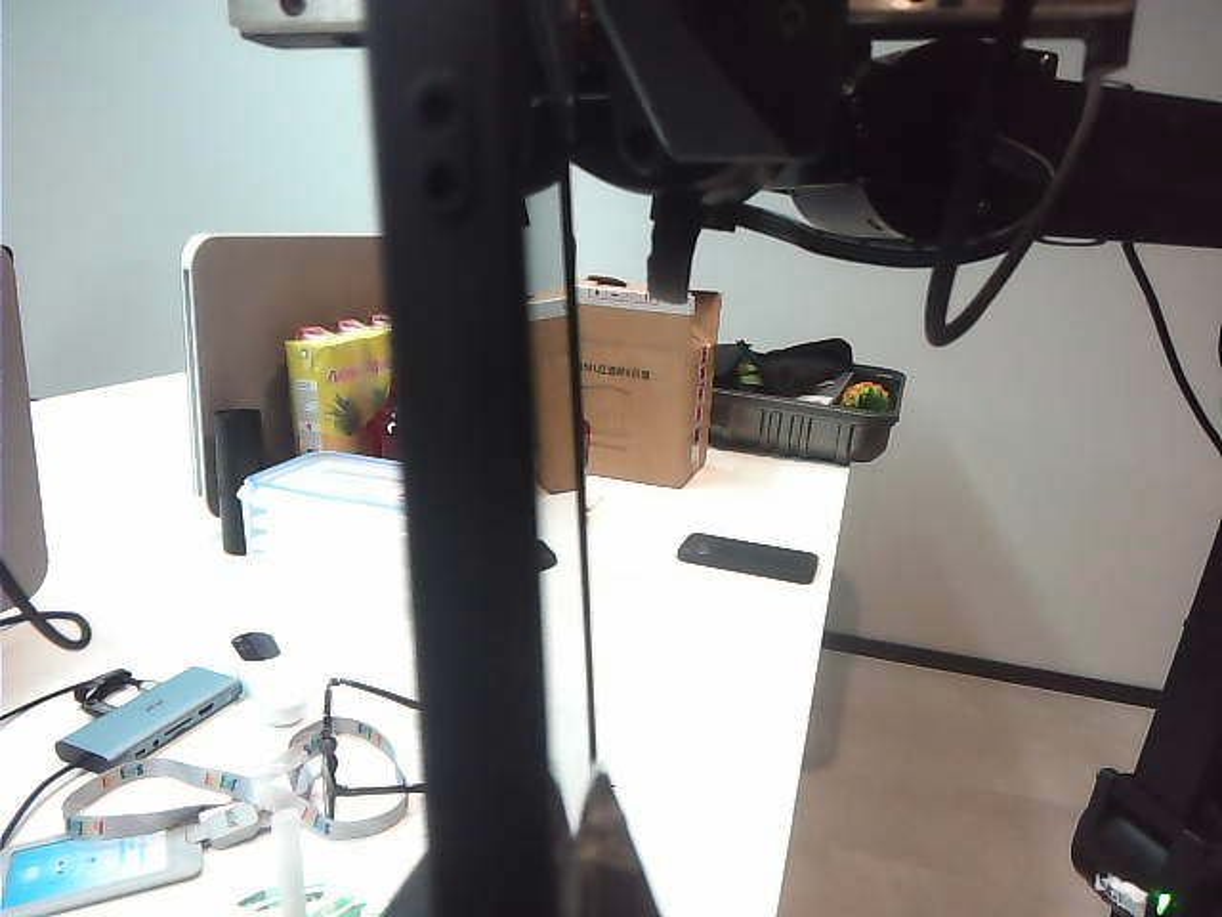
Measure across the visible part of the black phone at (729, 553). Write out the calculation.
Physical span ≈ 16.4 cm
Edge pixels: (683, 545), (816, 570)
Apparent span = sqrt((816 - 683)^2 + (570 - 545)^2) = 135 px
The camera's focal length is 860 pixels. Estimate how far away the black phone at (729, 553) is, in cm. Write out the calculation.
Depth = focal length * physical span / apparent span = 860 * 16.4 / 135 = 104.5 cm
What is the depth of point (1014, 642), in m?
2.27
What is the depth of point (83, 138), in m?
2.45
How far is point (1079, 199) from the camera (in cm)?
28.3
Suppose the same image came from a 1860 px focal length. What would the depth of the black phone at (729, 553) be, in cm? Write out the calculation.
Depth = focal length * physical span / apparent span = 1860 * 16.4 / 135 = 226.0 cm
